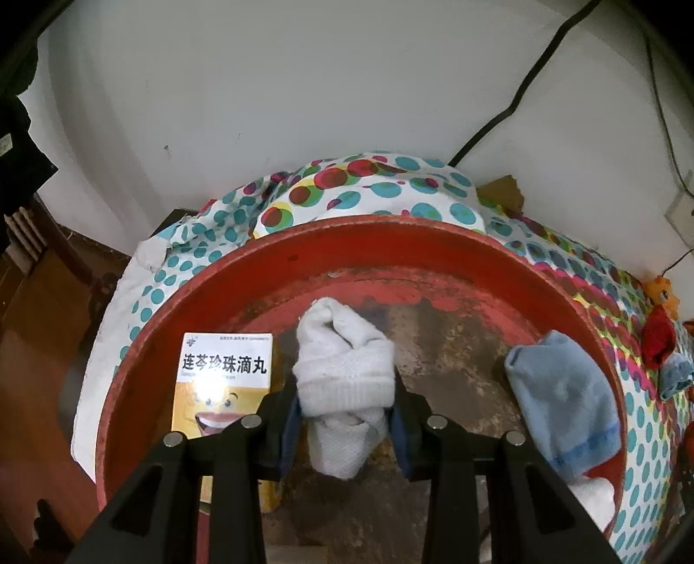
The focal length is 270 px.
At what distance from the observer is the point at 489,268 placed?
161 millimetres

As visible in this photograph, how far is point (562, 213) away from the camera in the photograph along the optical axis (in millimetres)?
212

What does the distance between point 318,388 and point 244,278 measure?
0.282 feet

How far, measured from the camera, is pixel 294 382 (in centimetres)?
10.0

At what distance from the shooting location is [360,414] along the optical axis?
0.300 feet

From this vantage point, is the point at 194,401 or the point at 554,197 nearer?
the point at 194,401

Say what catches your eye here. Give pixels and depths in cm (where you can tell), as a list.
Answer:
- yellow medicine box [221, 382]: 10.9 cm
- rolled white sock [343, 373]: 9.4 cm
- red basin [391, 234]: 16.4 cm
- light blue sock [564, 399]

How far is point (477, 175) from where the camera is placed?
23.2 cm

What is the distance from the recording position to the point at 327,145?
0.269m

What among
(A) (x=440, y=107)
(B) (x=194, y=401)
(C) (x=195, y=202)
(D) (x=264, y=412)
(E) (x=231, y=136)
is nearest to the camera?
(D) (x=264, y=412)

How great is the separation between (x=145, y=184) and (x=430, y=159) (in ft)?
1.840

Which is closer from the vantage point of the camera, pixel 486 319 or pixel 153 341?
pixel 153 341

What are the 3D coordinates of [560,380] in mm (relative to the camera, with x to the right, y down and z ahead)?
(119, 44, 105)

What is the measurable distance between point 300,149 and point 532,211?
281 mm

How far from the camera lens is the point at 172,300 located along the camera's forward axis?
0.401 feet

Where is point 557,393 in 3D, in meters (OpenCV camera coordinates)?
(0.121, 0.053, 0.107)

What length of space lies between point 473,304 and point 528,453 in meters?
0.129

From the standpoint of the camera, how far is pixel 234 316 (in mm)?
155
